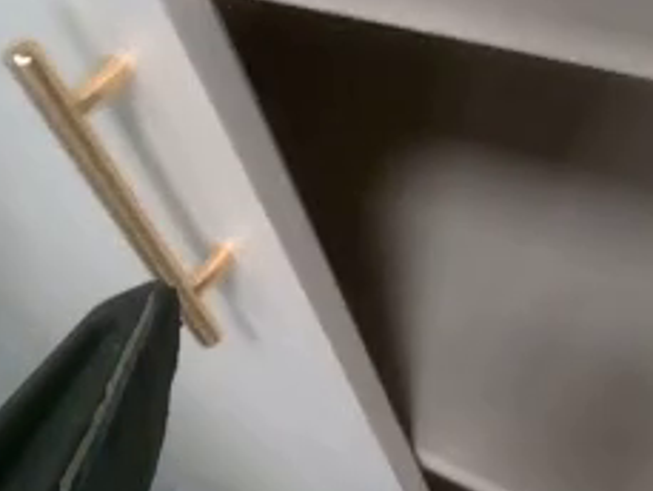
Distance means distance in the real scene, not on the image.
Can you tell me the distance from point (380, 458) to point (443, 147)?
238mm

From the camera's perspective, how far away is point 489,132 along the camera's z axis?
2.047ft

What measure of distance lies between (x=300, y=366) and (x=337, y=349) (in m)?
0.039

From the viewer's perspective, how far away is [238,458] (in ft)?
2.120

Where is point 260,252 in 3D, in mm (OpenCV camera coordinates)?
(-24, 3, 377)

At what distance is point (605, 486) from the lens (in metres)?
0.444

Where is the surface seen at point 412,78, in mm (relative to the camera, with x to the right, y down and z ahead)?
(63, -117, 678)

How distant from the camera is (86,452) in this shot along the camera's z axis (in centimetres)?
9.2

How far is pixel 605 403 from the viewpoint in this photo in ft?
1.557

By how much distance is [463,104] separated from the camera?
2.121 ft

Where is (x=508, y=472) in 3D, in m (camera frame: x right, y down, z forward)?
(0.094, 0.117, 0.467)

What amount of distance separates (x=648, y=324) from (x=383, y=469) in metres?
0.166

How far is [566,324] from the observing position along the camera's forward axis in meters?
0.515

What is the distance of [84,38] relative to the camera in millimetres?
333

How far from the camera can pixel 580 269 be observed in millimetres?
537
